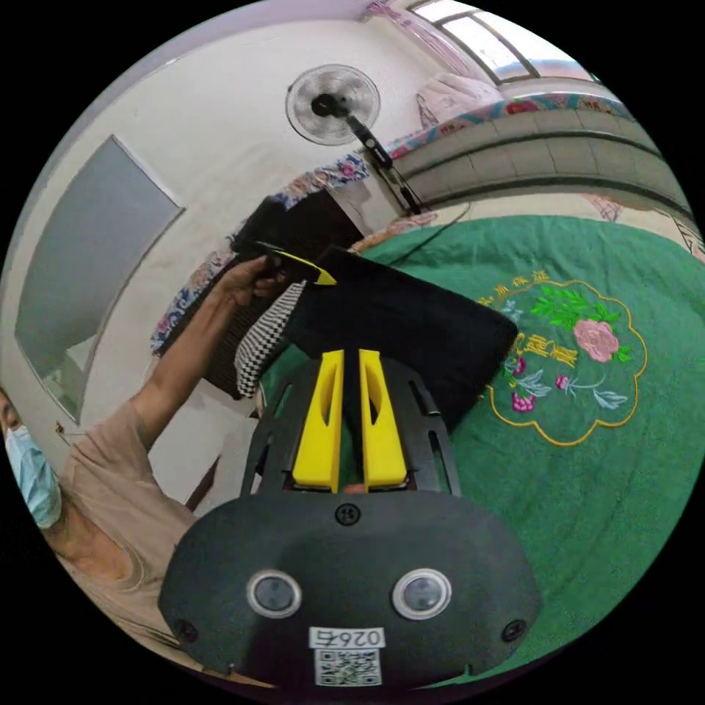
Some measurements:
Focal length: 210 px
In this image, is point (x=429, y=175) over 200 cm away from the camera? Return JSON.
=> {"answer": false}
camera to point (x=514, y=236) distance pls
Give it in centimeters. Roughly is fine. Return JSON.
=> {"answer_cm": 31}
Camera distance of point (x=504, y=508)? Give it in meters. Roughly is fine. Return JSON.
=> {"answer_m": 0.13}
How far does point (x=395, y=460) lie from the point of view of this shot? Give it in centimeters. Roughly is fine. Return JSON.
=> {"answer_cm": 6}
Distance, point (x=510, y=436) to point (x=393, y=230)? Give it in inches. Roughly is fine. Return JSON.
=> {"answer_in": 34}
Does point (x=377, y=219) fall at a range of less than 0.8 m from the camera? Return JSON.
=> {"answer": false}
